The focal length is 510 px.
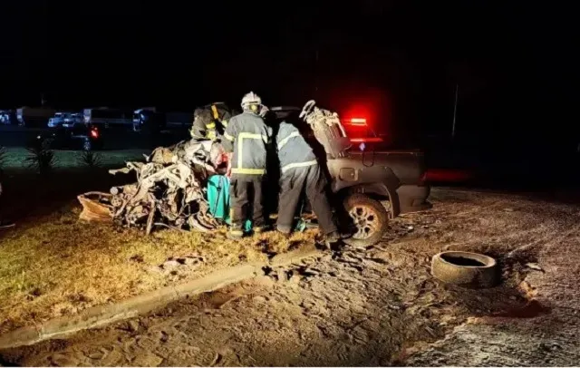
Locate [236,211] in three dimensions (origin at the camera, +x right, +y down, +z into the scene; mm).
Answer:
(-709, 370, 6816)

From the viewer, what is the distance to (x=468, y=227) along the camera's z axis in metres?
8.24

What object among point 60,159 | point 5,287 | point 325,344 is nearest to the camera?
point 325,344

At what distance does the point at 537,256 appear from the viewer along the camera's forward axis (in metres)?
6.84

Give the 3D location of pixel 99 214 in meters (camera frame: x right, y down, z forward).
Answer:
(-2.97, 0.47, 7.93)

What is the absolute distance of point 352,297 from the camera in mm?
5363

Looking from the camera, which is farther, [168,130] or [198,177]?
[168,130]

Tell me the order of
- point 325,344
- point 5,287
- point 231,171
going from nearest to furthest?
point 325,344, point 5,287, point 231,171

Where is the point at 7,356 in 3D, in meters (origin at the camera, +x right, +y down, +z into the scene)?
(-2.34, 1.43, 4.22)

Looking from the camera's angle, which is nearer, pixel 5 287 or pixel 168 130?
pixel 5 287

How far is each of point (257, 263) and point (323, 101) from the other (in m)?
32.1

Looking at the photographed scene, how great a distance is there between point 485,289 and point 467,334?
1278mm

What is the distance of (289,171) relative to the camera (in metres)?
6.81

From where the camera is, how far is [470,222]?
8625mm

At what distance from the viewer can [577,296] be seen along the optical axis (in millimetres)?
5410

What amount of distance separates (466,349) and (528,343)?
57 centimetres

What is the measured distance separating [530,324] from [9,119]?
5188cm

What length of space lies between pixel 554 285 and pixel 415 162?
2.56 m

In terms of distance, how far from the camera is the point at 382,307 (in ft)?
17.0

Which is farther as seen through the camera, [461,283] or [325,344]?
[461,283]

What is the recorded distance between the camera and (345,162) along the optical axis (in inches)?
285

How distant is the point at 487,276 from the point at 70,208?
22.6 ft

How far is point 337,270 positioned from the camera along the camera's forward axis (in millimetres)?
6133
